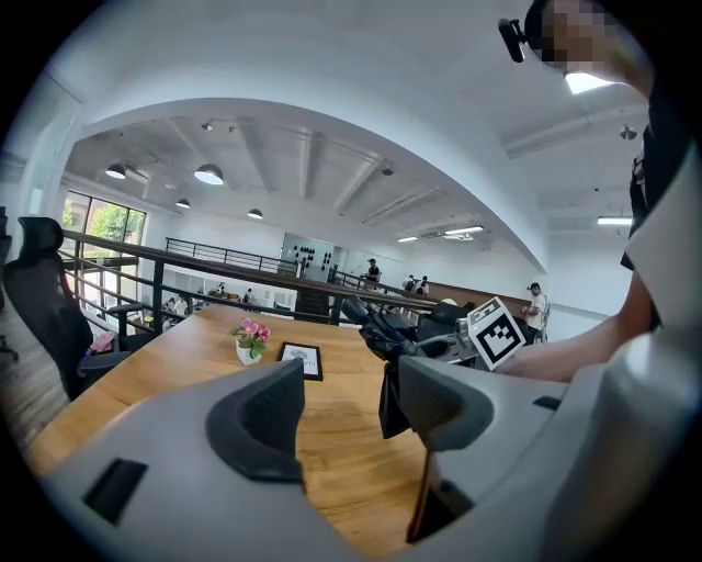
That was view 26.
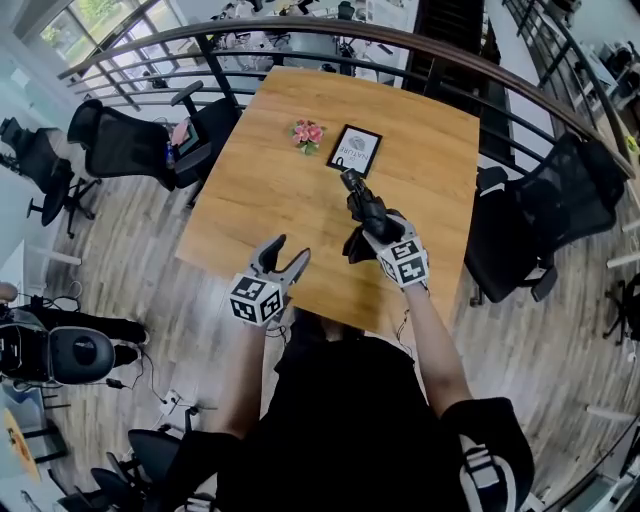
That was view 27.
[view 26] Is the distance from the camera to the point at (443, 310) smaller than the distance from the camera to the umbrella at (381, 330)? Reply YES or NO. NO.
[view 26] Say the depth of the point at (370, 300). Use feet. 3.8
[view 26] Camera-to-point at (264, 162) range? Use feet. 12.0
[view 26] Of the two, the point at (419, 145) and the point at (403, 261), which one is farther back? point at (403, 261)
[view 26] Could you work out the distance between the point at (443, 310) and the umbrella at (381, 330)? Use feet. 3.9
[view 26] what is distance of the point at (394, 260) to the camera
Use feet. 18.5
